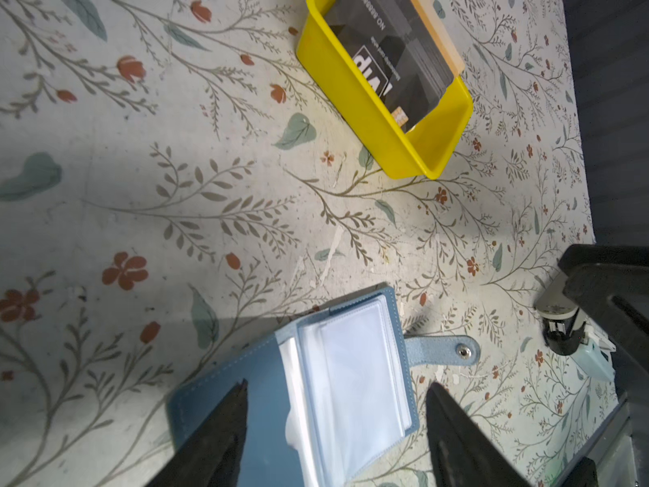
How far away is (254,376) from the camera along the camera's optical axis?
139mm

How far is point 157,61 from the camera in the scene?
0.144 m

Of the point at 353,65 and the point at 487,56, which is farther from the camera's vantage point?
the point at 487,56

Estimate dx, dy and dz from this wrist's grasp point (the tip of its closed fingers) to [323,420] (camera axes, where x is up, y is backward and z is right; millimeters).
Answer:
(-48, -68, -4)

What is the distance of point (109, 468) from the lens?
0.397ft

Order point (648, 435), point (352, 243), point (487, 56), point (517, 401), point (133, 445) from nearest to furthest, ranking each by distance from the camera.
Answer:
point (133, 445)
point (352, 243)
point (517, 401)
point (487, 56)
point (648, 435)

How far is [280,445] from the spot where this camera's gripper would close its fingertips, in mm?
72

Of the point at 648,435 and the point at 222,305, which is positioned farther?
the point at 648,435

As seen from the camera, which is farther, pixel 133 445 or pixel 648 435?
pixel 648 435

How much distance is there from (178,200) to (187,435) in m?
0.106

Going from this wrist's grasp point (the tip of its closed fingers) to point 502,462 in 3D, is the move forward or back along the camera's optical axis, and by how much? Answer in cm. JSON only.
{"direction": "back", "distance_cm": 3.3}

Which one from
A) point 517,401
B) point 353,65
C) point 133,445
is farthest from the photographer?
point 517,401

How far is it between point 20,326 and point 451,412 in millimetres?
161

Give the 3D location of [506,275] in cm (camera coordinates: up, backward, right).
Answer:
(-3.4, -29.8, 20.4)

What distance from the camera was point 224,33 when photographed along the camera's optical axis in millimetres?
163

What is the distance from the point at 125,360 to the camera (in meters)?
0.127

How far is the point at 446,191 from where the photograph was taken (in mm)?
257

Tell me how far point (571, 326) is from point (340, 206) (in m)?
0.329

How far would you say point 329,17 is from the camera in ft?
0.540

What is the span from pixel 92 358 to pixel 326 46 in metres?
0.188

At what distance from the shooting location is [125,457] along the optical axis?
0.406ft

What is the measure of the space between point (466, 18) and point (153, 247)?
381 mm

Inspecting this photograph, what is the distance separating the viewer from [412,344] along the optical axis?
206 millimetres

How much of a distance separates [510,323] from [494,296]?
43 mm

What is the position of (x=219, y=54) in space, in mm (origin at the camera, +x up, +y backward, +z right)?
(103, -161, -60)

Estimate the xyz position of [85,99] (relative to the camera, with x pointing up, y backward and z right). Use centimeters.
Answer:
(6.1, -12.8, -10.9)

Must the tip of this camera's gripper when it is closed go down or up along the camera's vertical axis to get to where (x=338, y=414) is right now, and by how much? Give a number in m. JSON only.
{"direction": "down", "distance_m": 0.049}
